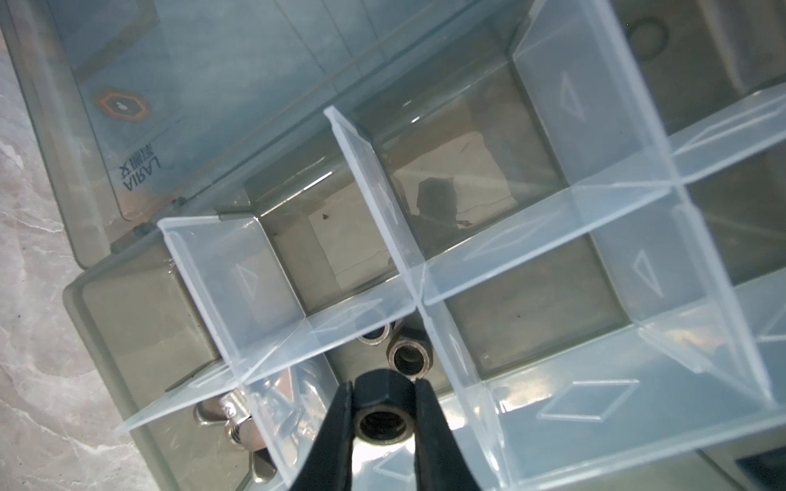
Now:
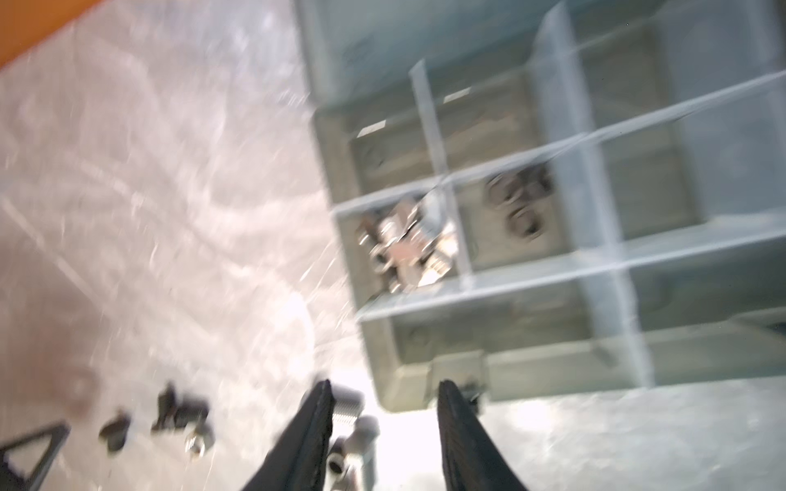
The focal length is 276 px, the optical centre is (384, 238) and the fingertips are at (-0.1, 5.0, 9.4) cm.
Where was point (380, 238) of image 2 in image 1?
[230, 417]
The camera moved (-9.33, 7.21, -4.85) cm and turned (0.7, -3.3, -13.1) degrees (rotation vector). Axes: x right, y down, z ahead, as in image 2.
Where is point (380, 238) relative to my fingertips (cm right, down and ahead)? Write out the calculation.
Match in image 1: (230, 417)
Lens distortion: small
Without the rotation = (230, 417) rotated by (-0.7, 3.3, 13.1) degrees = (214, 379)
Parallax in x = 214 - 380 = -166 px
Pixels from centre = 214 - 384 = -170 px
Depth = (focal length · move right - pixels from centre · move ahead) / parallax = (276 · (-9.33) - (-170) · (-4.85)) / (-166) = (-2575.08 - 824.5) / (-166) = -3399.58 / (-166) = 20.5 cm
Right of the camera = (x - centre x) · depth / focal length = (380 - 384) · 20.5 / 276 = -0.3 cm
Down from the camera = (y - centre y) · depth / focal length = (238 - 238) · 20.5 / 276 = 0.0 cm
From the fingertips = (right, down, depth) - fingertips = (-0.3, 0.0, 20.5) - (-0.1, 5.0, 9.4) = (-0.2, -5.0, 11.1) cm
If I closed now, would that point be between the fingertips? no
